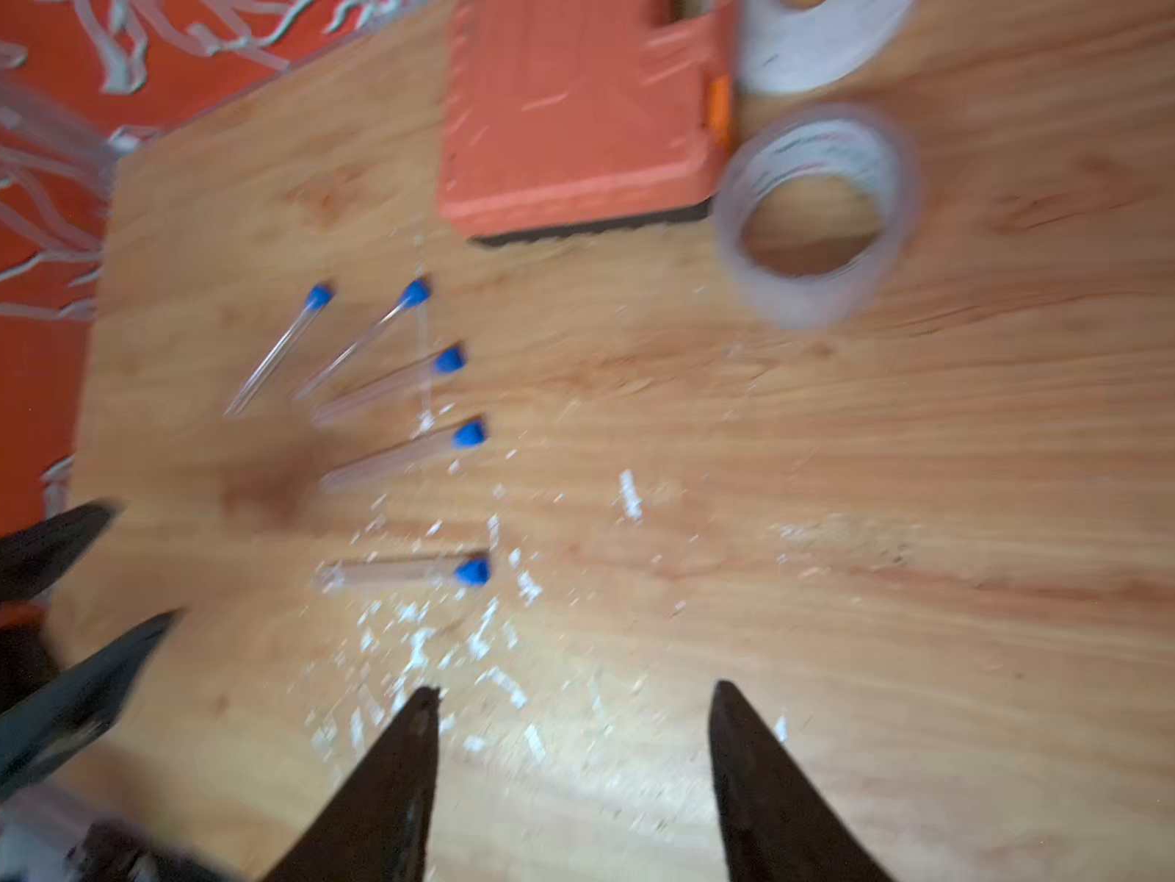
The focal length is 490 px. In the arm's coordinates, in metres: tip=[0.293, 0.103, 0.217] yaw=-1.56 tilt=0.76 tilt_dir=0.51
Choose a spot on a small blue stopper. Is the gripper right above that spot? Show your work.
Small blue stopper: pixel (471, 571)
Where the gripper would land: (729, 593)
Error right in the image ≈ -0.170 m
Error up in the image ≈ 0.005 m
Image right, in the arm's axes = (cos(yaw), sin(yaw)) = (cos(-1.56), sin(-1.56)) = (0.011, -1.000)
Image up, in the arm's axes = (-sin(yaw), cos(yaw)) = (1.000, 0.011)
Move = error right × image right + error up × image up = -0.170 × (0.011, -1.000) + 0.005 × (1.000, 0.011) = (0.003, 0.170) m
Goal = tip + move = (0.293, 0.103) + (0.003, 0.170) = (0.296, 0.273) m
Length of the move = √(0.003² + 0.170²) = 0.170 m
Lined up (within 0.02 m)? 0.170 ≥ 0.02, so no
